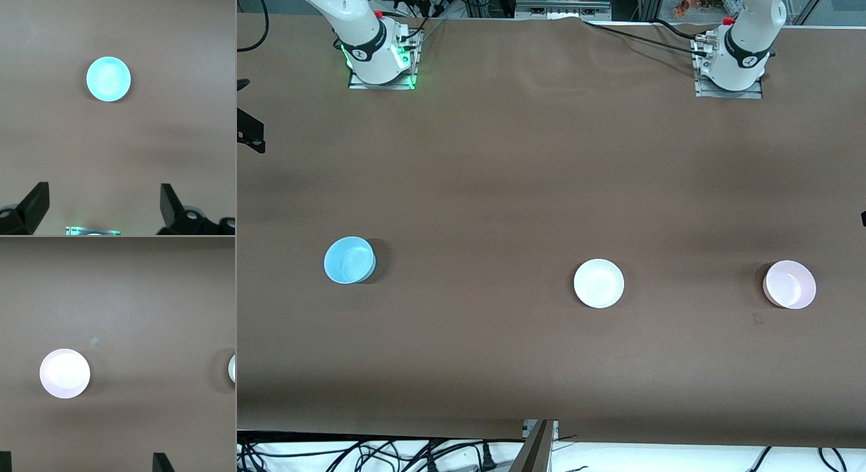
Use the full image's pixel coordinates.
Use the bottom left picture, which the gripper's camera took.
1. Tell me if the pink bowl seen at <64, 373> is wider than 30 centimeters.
no
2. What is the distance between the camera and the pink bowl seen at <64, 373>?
about 60.7 centimeters
